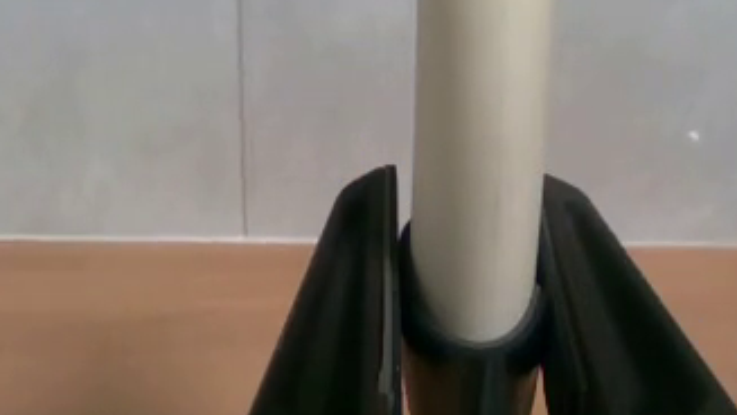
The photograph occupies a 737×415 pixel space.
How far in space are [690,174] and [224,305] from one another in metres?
0.489

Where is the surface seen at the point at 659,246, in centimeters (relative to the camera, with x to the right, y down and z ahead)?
(32.1, 4.4, 78.3)

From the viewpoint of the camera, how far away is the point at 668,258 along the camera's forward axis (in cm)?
75.5

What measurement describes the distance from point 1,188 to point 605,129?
56.7 cm

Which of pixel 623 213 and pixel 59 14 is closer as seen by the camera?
pixel 59 14

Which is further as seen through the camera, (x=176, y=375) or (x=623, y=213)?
(x=623, y=213)

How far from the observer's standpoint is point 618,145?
0.713 m

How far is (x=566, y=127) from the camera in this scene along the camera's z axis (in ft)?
2.276

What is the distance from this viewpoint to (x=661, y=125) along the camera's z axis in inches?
27.72

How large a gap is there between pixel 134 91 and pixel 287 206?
6.95 inches

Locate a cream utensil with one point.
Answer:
(485,66)

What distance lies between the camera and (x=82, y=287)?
618 mm

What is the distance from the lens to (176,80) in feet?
2.072

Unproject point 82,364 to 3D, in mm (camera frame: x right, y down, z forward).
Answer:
(-213, 118, 550)

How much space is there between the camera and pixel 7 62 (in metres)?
0.608

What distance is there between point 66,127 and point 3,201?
0.341ft

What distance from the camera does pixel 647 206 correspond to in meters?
0.764
